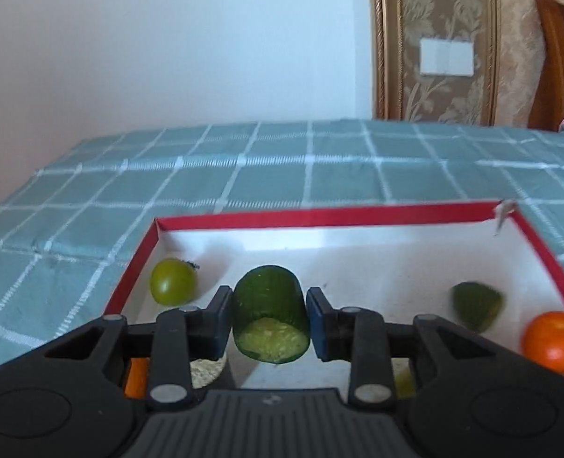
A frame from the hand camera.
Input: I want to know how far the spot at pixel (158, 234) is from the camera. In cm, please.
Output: 28 cm
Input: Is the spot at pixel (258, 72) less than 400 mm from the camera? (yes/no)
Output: no
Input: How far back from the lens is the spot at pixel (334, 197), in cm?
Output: 36 cm
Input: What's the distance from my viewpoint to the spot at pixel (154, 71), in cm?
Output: 70 cm
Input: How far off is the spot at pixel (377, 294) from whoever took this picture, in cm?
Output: 24 cm
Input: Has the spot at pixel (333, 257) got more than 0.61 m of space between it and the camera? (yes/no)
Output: no
